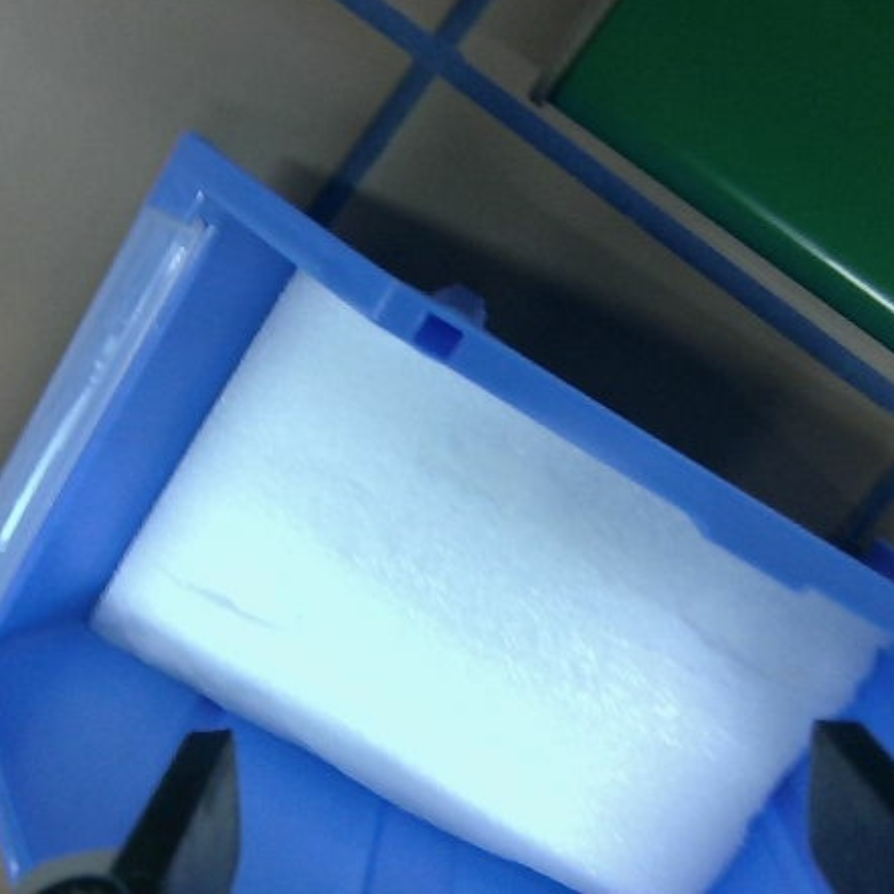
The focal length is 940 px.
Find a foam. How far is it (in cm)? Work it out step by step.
Position in the image: (377, 561)
Edges: (190, 447), (763, 801)
Span in pixels = √((763 − 190)² + (801 − 447)²) = 674 px
Real span ≈ 25.2 cm
Distance from the camera = focal length × real span / span in pixels = 940 × 25.2 / 674 = 35.1 cm
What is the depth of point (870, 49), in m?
0.274
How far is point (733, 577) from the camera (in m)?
0.343
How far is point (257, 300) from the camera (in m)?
0.325
